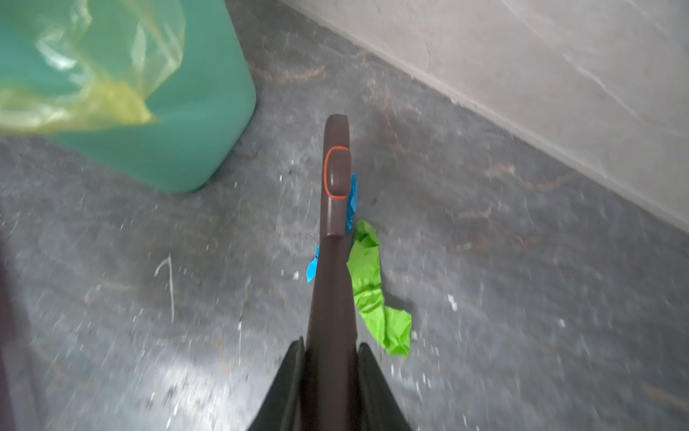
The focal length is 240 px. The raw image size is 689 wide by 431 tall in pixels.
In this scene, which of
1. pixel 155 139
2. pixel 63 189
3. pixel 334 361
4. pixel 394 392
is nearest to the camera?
pixel 334 361

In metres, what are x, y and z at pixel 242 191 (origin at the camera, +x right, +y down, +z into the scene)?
(-0.109, -0.029, 0.304)

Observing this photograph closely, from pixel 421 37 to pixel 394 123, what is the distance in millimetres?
106

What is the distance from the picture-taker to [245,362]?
9.93 inches

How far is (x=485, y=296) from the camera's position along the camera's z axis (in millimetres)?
256

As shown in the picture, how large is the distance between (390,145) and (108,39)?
0.266m

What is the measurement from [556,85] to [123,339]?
53.7 cm

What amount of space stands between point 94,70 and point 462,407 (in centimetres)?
37.0

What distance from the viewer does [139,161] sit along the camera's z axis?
0.217 metres

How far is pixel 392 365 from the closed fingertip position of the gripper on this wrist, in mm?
187

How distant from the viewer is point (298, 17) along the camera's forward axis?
376 mm

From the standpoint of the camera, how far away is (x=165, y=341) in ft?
0.859

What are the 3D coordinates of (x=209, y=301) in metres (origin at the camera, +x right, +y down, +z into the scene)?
(-0.135, 0.089, 0.271)

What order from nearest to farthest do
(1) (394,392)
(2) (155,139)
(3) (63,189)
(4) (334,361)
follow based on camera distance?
1. (4) (334,361)
2. (2) (155,139)
3. (1) (394,392)
4. (3) (63,189)

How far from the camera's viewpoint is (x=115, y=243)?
295 mm

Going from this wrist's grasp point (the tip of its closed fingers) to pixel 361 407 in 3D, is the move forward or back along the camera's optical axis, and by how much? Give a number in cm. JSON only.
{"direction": "back", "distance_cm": 2.5}

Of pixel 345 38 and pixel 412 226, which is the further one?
pixel 345 38

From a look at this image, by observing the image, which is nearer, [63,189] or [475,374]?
[475,374]

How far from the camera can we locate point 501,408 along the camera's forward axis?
0.230 meters

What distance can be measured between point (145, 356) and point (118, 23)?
0.932 ft

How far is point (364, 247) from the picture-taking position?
27.0 cm

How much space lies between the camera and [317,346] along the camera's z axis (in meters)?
0.080

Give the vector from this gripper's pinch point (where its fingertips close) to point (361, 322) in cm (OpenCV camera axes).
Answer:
(3.5, 5.5, 16.2)

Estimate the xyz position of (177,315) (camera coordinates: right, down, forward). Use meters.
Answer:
(-0.169, 0.104, 0.269)

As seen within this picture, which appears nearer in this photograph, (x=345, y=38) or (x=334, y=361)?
(x=334, y=361)

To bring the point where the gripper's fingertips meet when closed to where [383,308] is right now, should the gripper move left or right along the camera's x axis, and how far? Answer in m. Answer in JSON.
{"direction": "right", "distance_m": 0.056}

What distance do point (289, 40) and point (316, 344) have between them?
408mm
